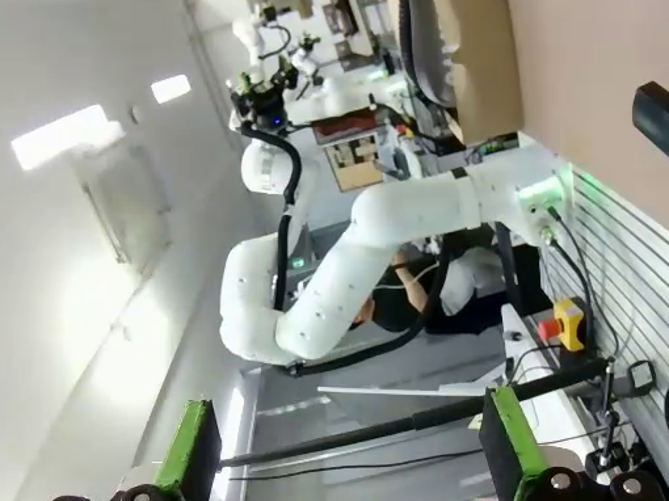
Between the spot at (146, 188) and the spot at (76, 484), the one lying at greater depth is the spot at (146, 188).
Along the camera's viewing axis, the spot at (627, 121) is 32 centimeters out.
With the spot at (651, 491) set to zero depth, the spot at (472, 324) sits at 303 centimeters.
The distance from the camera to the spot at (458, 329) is 314 centimeters.
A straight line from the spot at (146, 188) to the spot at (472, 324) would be 246 centimeters long.
